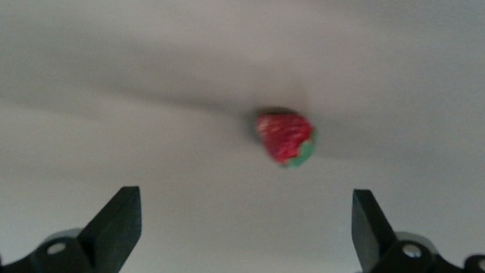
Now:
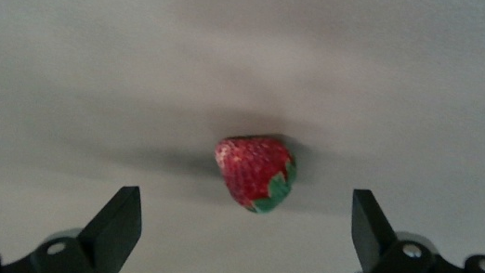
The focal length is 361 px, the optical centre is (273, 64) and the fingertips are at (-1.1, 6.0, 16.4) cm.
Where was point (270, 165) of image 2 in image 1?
[301, 135]
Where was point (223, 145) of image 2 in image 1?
[265, 118]
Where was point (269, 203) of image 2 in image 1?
[297, 161]
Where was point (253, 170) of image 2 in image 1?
[287, 138]
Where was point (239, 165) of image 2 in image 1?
[276, 134]
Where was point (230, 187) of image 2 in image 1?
[267, 148]
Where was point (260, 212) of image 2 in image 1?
[289, 167]
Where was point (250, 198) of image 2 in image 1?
[282, 157]
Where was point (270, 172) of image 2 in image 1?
[301, 139]
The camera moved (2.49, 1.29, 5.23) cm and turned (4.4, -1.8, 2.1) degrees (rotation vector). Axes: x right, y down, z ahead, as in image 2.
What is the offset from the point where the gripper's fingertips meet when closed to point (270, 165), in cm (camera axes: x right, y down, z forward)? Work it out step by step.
Same point in image 1: (301, 135)
Lens distortion: small
With the camera's turn undone = (301, 135) rotated by (-4.4, 1.8, -2.1) degrees = (316, 163)
Parallax in x = 316 - 270 = 46 px
Pixels from centre = 316 - 273 = 43 px
Depth = (focal length * move right - pixels from centre * move ahead) / parallax = (361 * 2.49 - 43 * 5.23) / 46 = (898.89 - 224.89) / 46 = 674 / 46 = 14.7 cm
Right of the camera = (x - centre x) * depth / focal length = (270 - 273) * 14.7 / 361 = -0.1 cm
Down from the camera = (y - centre y) * depth / focal length = (165 - 64) * 14.7 / 361 = 4.1 cm
Offset = (right, down, depth) - fingertips = (-0.1, 4.1, 14.7) - (-1.1, 6.0, 16.4) = (1.0, -1.9, -1.7) cm
Between the fingers? no
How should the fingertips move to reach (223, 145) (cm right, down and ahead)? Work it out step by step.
Same point in image 1: (265, 118)
Lens distortion: small
With the camera's turn undone = (265, 118) rotated by (-4.4, 1.8, -2.1) degrees = (279, 147)
Parallax in x = 279 - 223 = 56 px
Pixels from centre = 279 - 273 = 6 px
Depth = (focal length * move right - pixels from centre * move ahead) / parallax = (361 * 2.49 - 6 * 5.23) / 56 = (898.89 - 31.38) / 56 = 867.51 / 56 = 15.5 cm
Right of the camera = (x - centre x) * depth / focal length = (223 - 273) * 15.5 / 361 = -2.1 cm
Down from the camera = (y - centre y) * depth / focal length = (145 - 64) * 15.5 / 361 = 3.5 cm
Offset = (right, down, depth) - fingertips = (-2.1, 3.5, 15.5) - (-1.1, 6.0, 16.4) = (-1.0, -2.5, -0.9) cm
Between the fingers? no
